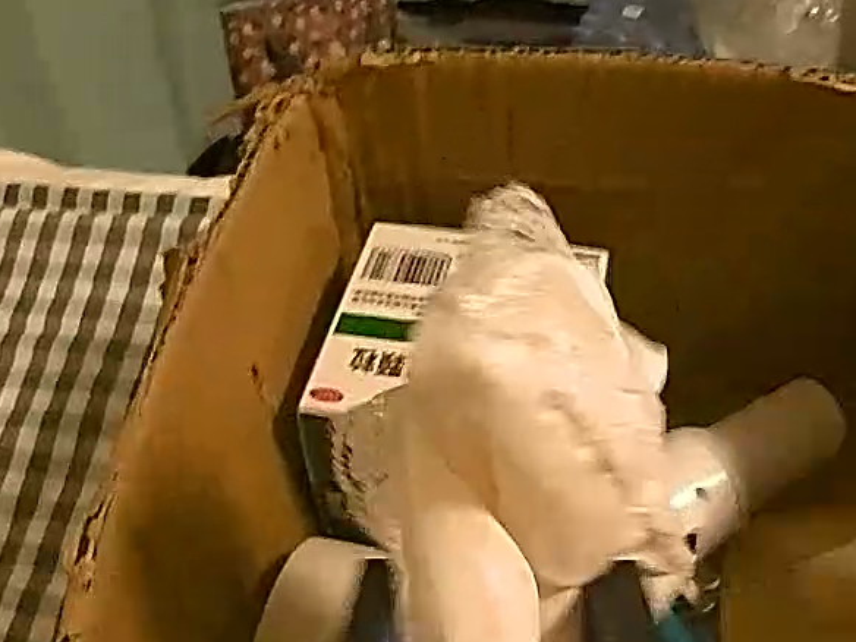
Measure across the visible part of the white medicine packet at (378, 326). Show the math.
Real size ≈ 8.6 cm
Opposite edges: (312, 498), (418, 224)
Size in pixels = √((418 − 312)² + (498 − 224)²) = 294 px
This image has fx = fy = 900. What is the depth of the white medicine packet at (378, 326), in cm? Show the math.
Depth = focal length × real size / size in pixels = 900 × 8.6 / 294 = 26.3 cm
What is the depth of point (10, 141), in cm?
82.1
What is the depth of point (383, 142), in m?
0.26
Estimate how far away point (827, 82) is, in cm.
23.6
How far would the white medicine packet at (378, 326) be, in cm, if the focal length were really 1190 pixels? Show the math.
Depth = focal length × real size / size in pixels = 1190 × 8.6 / 294 = 34.8 cm
